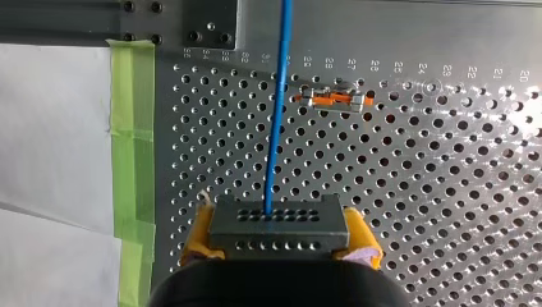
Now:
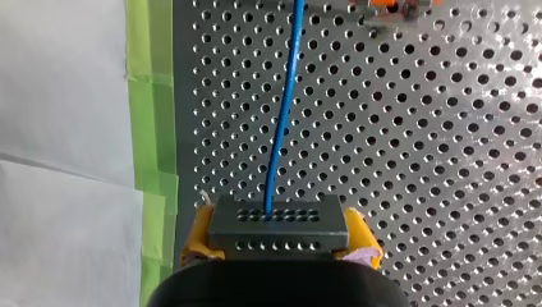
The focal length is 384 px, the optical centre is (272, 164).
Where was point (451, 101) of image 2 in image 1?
[407, 163]
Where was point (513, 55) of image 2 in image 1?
[460, 125]
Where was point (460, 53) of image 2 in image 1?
[413, 121]
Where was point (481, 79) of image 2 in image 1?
[432, 145]
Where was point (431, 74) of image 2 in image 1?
[388, 139]
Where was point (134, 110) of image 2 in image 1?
[116, 162]
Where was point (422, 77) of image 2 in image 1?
[380, 141]
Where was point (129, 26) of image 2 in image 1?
[114, 86]
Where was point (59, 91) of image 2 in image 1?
[44, 142]
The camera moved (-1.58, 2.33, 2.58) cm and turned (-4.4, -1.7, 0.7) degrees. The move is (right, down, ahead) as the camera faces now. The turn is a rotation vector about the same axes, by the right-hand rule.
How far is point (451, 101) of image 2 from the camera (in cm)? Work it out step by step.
Same point in image 1: (407, 163)
Lens distortion: small
Corrected for the turn = (407, 163) rotated by (4.4, 1.7, -0.7) degrees = (420, 132)
Disparity in x = 420 - 451 = -31 px
Pixels from centre = 420 - 272 = 148 px
Depth = (focal length * move right - pixels from centre * move ahead) / disparity = (384 * (-1.58) - 148 * 2.58) / (-31) = (-606.72 - 381.84) / (-31) = -988.56 / (-31) = 31.9 cm
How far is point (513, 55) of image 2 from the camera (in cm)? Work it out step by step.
Same point in image 1: (460, 125)
Lens distortion: small
Corrected for the turn = (460, 125) rotated by (4.4, 1.7, -0.7) degrees = (476, 92)
Disparity in x = 476 - 513 = -37 px
Pixels from centre = 476 - 272 = 204 px
Depth = (focal length * move right - pixels from centre * move ahead) / disparity = (384 * (-1.58) - 204 * 2.58) / (-37) = (-606.72 - 526.32) / (-37) = -1133.04 / (-37) = 30.6 cm
